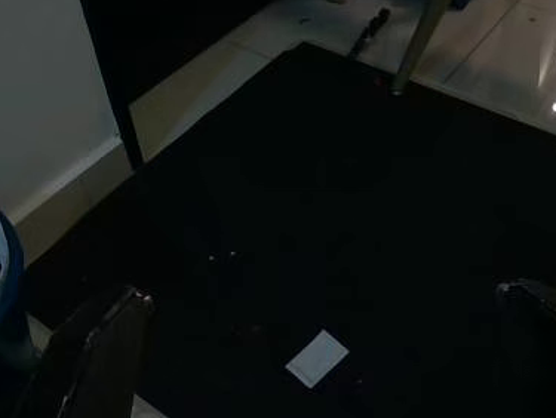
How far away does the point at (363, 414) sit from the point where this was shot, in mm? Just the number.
877
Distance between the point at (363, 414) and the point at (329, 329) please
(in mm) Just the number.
146
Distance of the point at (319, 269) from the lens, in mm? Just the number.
1047
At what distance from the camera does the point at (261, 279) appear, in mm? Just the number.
1039
